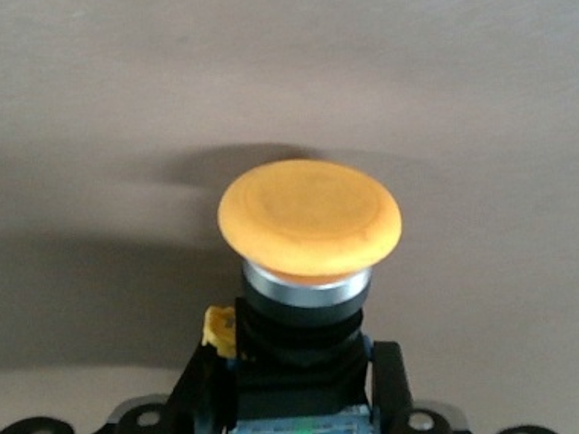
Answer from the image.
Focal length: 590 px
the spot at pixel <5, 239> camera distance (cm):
15.0
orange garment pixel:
no orange garment in this image
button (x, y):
<309, 220>
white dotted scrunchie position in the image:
white dotted scrunchie not visible
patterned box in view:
NO
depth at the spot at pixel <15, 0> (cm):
12.4
